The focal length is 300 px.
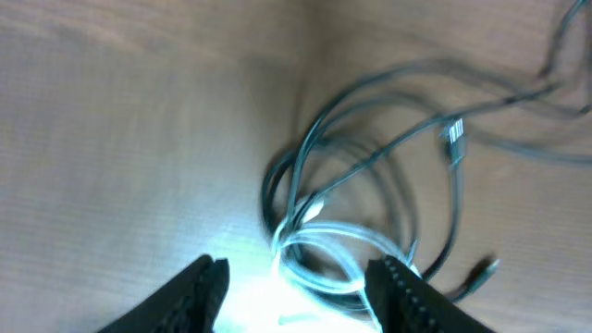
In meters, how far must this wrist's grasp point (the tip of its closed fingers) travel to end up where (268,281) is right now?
0.144

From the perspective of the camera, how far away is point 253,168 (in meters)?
0.225

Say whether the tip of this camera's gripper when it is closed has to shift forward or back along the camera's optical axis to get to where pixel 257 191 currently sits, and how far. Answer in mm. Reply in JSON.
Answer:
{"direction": "forward", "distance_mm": 130}

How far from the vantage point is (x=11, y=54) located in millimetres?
209

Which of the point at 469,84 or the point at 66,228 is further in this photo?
the point at 469,84

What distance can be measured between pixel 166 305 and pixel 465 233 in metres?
0.240

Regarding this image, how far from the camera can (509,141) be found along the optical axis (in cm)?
24.1

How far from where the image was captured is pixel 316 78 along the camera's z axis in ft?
0.745

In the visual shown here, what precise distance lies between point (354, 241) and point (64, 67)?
0.248 metres

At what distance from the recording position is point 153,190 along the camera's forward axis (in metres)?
0.219

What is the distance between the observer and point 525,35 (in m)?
0.240

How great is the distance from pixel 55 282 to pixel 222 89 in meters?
0.185

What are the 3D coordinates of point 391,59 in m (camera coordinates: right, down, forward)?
(0.072, -0.083, 0.231)

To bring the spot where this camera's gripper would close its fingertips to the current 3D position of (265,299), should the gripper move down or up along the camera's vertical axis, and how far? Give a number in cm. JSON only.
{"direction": "down", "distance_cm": 6.7}

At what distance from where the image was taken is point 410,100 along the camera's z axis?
0.765 ft

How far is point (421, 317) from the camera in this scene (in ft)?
0.220

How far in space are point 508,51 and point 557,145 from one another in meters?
0.088

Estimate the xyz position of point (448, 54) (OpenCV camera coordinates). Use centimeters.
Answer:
(11.8, -8.9, 23.5)

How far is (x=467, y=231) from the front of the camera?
0.239 m

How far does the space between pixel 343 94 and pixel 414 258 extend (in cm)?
14.0

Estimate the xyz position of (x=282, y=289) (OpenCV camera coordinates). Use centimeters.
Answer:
(-1.2, 9.4, 22.8)

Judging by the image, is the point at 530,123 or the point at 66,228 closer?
the point at 66,228

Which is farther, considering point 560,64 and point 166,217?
point 560,64

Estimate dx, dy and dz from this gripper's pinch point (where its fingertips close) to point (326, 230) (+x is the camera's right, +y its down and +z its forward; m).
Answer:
(0.022, 0.015, 0.135)

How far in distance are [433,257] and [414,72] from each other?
14.7cm
